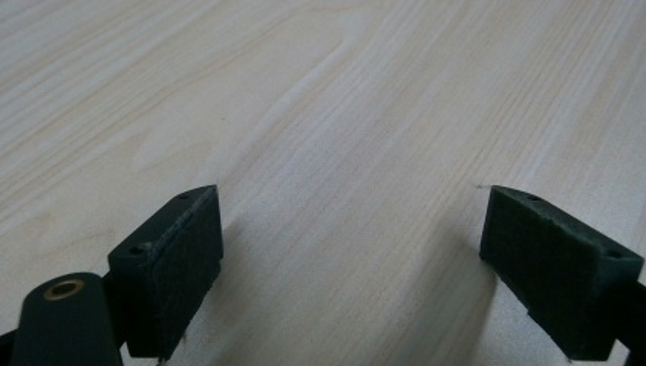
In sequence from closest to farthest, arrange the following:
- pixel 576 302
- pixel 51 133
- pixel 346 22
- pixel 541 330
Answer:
1. pixel 576 302
2. pixel 541 330
3. pixel 51 133
4. pixel 346 22

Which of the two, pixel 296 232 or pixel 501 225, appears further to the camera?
pixel 296 232

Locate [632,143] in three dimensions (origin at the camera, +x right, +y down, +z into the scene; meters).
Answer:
(0.114, -0.015, 0.121)

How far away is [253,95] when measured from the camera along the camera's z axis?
0.130 meters

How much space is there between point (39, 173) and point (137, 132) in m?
0.035

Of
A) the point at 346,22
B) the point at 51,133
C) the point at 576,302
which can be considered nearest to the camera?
the point at 576,302

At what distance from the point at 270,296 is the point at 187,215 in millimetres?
39

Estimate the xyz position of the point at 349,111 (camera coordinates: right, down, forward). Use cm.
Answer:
(1.0, -2.7, 12.7)

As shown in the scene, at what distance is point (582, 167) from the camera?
4.59 inches

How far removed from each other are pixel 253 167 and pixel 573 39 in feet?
0.484

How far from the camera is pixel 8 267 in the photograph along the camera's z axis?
4.01 inches

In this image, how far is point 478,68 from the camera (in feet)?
0.447

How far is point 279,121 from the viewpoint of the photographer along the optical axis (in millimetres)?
124

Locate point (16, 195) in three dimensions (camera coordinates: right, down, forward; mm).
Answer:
(-104, 4, 112)

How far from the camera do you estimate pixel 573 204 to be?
0.111 metres

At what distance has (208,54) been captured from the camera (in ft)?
0.456

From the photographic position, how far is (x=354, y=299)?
98 mm

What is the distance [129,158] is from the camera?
0.387ft

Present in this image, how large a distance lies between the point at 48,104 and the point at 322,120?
0.349 ft

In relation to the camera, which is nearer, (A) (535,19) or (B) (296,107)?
(B) (296,107)

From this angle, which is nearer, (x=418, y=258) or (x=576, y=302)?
(x=576, y=302)

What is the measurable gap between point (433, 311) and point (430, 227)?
26mm
